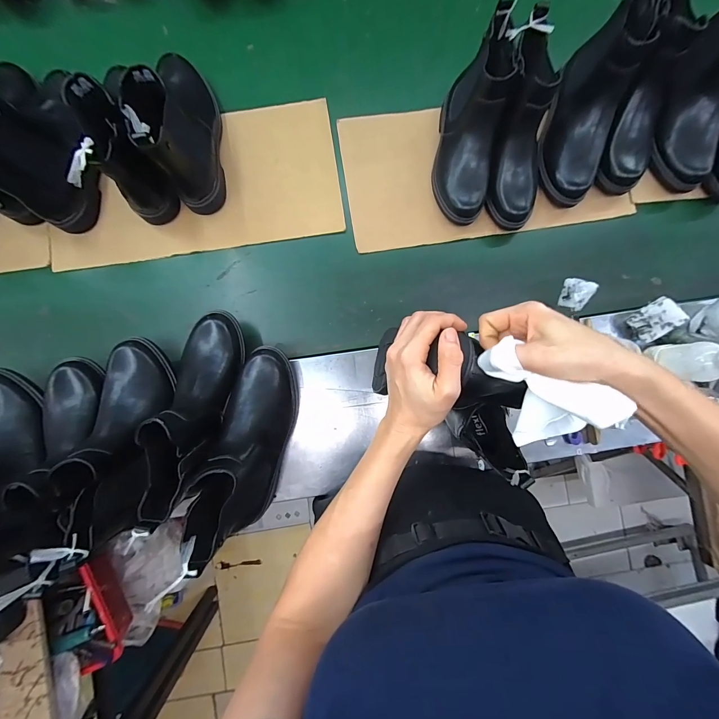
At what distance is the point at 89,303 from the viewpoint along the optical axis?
62.0cm

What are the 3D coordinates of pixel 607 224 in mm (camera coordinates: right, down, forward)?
(461, -251, 609)

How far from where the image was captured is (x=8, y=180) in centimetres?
46.9

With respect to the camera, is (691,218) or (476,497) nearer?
(476,497)

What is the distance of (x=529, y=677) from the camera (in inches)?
6.63

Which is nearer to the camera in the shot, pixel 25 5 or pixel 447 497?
pixel 447 497

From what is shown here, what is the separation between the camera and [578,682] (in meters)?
0.161

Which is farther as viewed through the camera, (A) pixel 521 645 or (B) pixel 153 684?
(B) pixel 153 684

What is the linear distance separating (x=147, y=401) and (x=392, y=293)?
433 millimetres

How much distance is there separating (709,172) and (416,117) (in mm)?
533

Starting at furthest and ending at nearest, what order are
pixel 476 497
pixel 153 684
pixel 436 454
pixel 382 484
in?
pixel 153 684, pixel 436 454, pixel 476 497, pixel 382 484

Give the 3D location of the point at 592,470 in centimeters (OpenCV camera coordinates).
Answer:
(69.6, 33.2, 98.0)

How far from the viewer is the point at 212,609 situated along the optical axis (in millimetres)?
1288

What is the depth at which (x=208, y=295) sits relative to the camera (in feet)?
1.989

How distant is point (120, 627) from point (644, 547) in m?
1.789

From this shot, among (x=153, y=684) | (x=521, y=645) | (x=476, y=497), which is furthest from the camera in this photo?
(x=153, y=684)

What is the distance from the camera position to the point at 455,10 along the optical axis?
65.4cm

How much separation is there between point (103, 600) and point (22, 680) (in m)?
0.145

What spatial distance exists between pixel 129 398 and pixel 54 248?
13.64 inches

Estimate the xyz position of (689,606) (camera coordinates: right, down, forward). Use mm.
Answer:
(1019, 763, 1014)

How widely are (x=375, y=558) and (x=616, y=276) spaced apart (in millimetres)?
645

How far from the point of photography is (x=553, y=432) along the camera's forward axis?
0.321m

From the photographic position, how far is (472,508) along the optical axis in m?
0.351
